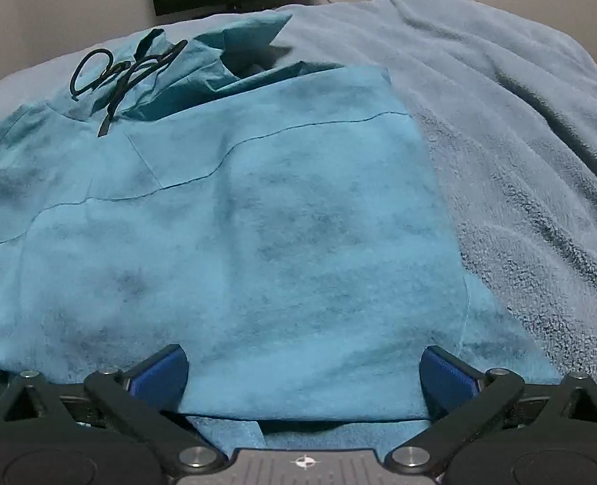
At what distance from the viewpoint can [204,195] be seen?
24.9 cm

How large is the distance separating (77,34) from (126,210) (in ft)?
6.738

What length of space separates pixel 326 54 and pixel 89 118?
1.036ft

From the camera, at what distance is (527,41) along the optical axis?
416 millimetres

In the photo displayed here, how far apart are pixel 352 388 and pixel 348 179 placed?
0.129 m

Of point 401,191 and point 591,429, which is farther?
point 401,191

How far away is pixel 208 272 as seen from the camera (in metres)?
0.195

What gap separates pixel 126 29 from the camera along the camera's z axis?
152.5 centimetres

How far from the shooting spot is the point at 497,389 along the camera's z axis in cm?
7.2

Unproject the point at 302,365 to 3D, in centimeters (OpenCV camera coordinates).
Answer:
(0.2, 5.4, 15.1)

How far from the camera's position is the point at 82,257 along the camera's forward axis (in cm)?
21.7

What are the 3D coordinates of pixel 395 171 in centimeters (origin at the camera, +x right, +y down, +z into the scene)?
(6.3, -4.7, 22.5)

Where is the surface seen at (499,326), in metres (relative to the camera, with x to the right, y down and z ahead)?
(0.098, 0.040, 0.153)

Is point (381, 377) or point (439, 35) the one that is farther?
point (439, 35)

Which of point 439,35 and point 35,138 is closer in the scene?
point 35,138

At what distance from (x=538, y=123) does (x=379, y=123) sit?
19.1cm

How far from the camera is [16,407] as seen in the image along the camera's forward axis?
2.30 inches

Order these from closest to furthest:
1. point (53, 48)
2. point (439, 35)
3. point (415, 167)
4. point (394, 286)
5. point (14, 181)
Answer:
point (394, 286), point (415, 167), point (14, 181), point (439, 35), point (53, 48)

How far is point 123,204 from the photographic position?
25.3cm

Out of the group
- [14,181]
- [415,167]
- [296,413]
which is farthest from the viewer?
[14,181]

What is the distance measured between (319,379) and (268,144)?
16.7cm

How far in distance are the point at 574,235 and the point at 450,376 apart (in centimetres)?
18.3

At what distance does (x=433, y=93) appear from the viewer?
13.37 inches
